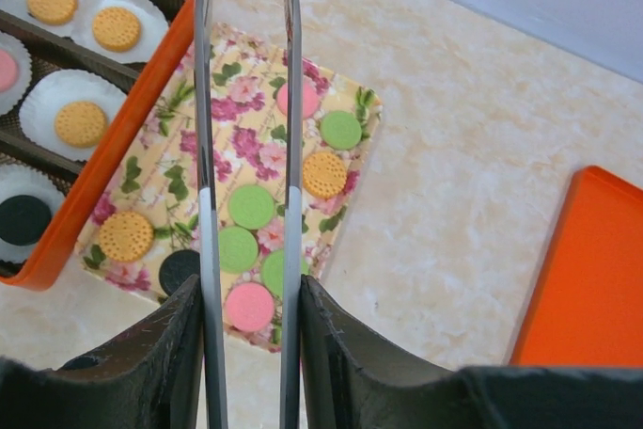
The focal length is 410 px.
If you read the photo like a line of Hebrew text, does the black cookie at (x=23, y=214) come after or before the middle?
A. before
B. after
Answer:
B
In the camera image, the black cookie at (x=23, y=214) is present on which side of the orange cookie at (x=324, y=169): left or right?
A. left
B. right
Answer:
A
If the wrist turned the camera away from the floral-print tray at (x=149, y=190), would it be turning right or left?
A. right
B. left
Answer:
A
